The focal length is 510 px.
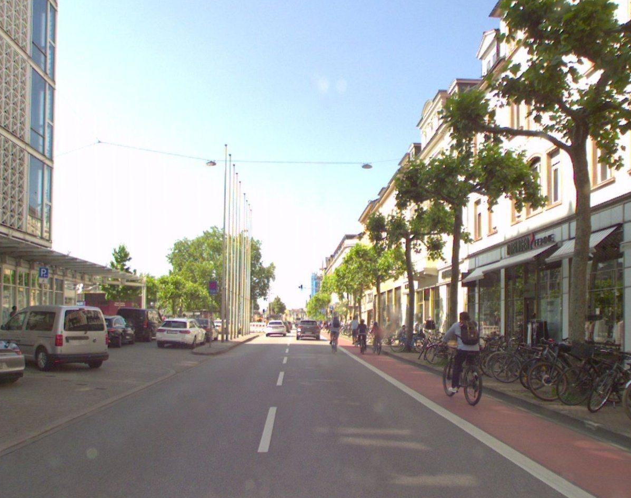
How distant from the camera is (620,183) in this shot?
56.1 feet

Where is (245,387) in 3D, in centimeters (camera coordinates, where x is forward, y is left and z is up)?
(1129, 163, -315)

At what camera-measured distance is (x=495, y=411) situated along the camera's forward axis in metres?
8.81

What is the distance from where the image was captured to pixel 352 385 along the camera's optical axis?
11866 millimetres

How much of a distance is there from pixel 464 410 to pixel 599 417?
6.57 feet

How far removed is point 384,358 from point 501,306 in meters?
7.09

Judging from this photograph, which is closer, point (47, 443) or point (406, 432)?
point (47, 443)

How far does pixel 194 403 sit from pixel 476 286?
2204 cm

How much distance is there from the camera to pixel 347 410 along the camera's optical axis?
8.40 metres

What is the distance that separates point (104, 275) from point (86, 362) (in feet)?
71.3

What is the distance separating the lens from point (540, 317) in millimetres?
21264

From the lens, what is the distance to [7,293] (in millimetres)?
24253

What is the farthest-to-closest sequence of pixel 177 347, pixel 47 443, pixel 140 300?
pixel 140 300 → pixel 177 347 → pixel 47 443

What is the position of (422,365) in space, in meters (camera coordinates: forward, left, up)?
(17.08, -3.56, -3.91)

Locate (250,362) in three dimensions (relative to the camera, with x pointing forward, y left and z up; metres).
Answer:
(18.15, 2.40, -4.13)

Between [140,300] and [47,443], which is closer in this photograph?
[47,443]

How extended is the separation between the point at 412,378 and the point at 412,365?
454cm

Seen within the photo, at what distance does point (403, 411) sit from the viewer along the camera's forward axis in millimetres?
8459

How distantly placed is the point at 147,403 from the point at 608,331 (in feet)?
50.7

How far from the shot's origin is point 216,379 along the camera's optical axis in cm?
1307

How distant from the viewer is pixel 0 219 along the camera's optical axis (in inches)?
850

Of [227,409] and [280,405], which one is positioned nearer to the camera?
[227,409]

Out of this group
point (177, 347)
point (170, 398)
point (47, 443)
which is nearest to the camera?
point (47, 443)
